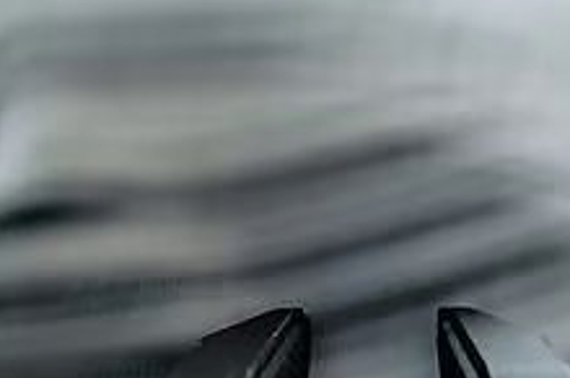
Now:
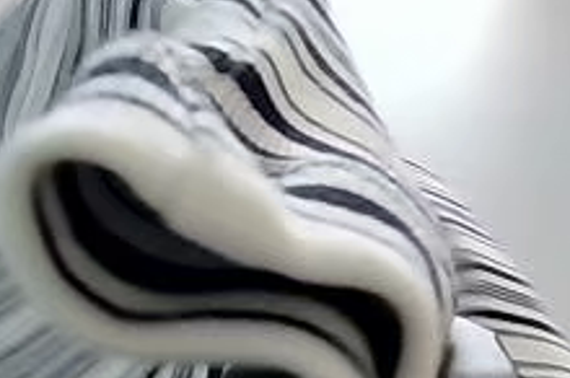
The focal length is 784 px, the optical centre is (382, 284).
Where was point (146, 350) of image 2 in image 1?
moved
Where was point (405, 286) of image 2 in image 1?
moved
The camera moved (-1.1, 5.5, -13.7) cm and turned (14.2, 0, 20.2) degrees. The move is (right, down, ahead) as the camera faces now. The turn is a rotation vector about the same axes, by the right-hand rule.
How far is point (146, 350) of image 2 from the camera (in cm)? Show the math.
In image 1: it moved, so can't triangulate
Depth ~ 6.4 cm
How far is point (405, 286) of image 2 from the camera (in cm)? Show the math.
In image 1: it moved, so can't triangulate
Depth ~ 6.8 cm
